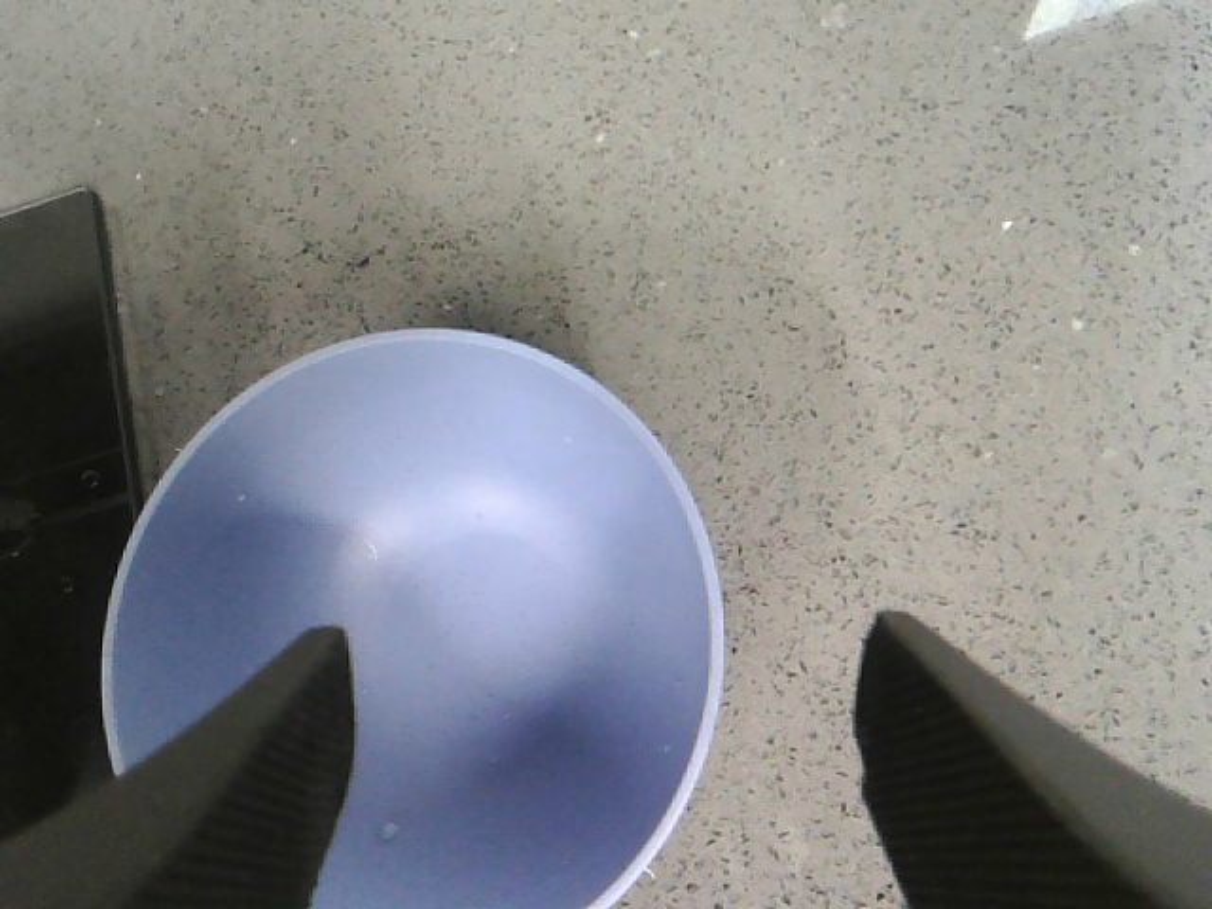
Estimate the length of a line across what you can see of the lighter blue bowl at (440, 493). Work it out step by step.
Actual size: about 15.0 cm
Opposite edges: (108, 619), (720, 619)
Apparent size = 720 - 108 = 612 px
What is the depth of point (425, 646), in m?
0.283
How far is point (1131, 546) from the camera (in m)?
0.268
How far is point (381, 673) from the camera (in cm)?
28.1
